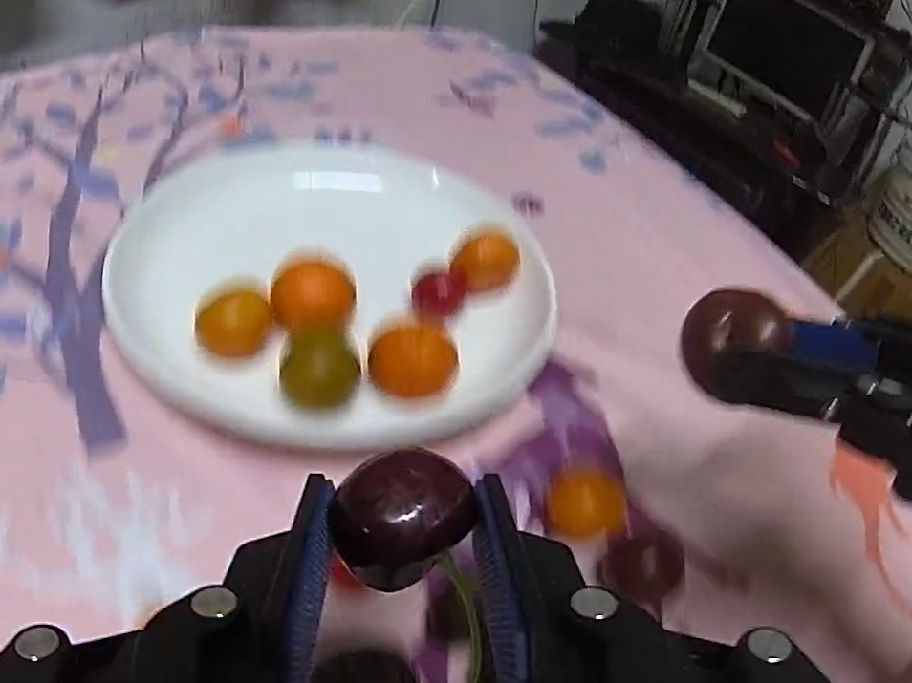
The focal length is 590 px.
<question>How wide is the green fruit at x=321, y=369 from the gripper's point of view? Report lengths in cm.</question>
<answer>Approx. 3.6 centimetres</answer>
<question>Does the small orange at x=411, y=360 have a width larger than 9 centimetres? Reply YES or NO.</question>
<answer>NO</answer>
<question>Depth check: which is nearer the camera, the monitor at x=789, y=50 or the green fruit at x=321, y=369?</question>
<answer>The green fruit</answer>
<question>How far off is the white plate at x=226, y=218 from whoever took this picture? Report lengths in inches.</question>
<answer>Approx. 14.4 inches</answer>
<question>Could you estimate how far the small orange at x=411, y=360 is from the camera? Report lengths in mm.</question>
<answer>Approx. 273 millimetres</answer>
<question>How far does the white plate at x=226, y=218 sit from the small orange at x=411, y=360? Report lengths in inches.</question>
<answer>Approx. 6.9 inches</answer>
